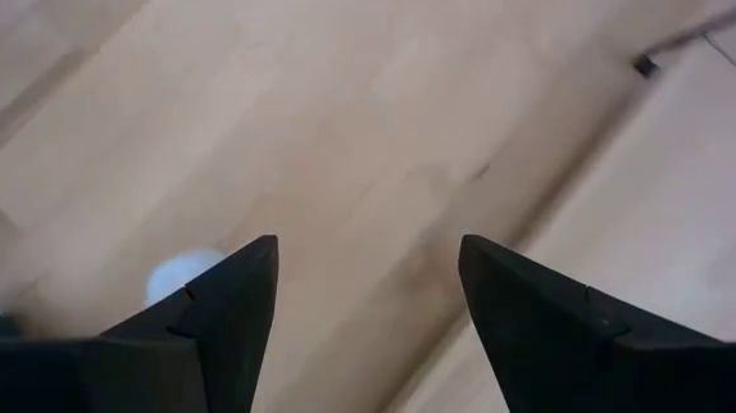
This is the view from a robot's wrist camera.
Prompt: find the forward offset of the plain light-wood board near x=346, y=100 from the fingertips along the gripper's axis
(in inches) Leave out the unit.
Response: 7.3

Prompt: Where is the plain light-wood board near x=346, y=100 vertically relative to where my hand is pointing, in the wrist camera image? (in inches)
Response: up: 0.6

